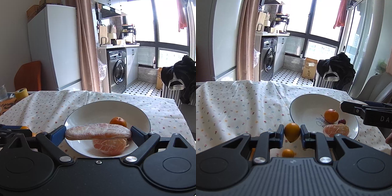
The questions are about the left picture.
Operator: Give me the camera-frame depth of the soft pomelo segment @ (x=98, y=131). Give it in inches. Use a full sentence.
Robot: Relative to the camera, the soft pomelo segment @ (x=98, y=131) sits at a depth of 5 in.
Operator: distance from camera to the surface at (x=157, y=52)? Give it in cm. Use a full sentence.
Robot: The distance between the lens and the surface at (x=157, y=52) is 219 cm.
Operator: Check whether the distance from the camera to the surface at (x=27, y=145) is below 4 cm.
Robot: Nope
